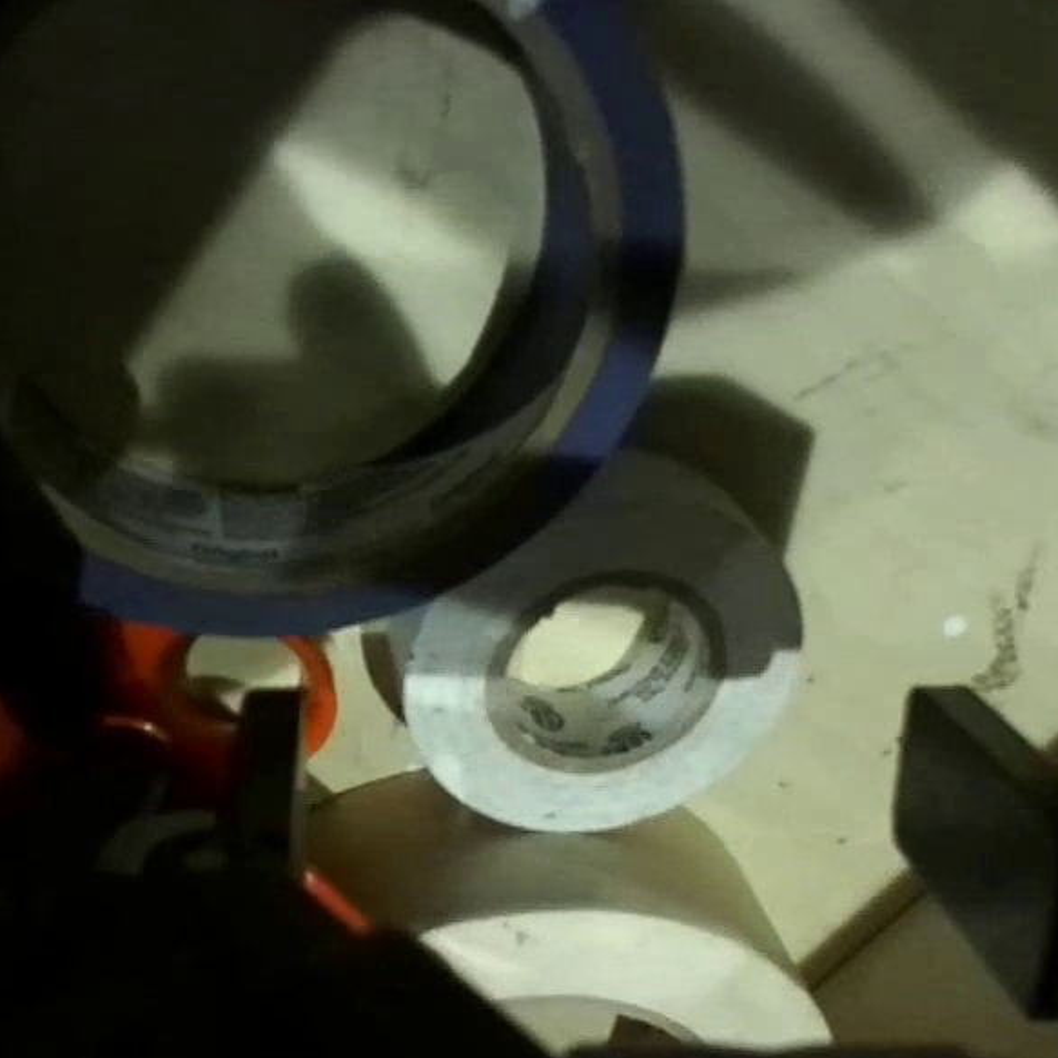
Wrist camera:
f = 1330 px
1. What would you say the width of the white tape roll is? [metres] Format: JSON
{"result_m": 0.061}
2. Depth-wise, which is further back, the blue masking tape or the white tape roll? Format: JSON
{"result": "white tape roll"}
